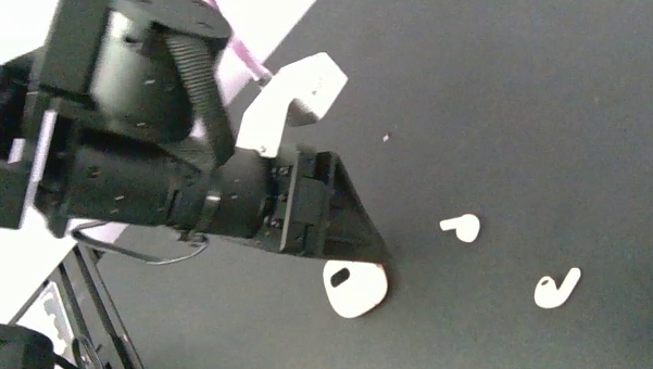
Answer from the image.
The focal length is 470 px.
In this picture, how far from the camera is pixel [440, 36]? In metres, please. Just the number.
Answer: 0.462
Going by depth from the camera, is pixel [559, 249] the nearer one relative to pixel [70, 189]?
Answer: nope
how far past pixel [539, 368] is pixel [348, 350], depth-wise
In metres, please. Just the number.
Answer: 0.080
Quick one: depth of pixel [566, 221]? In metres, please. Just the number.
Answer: 0.291
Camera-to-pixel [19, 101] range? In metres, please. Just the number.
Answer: 0.225
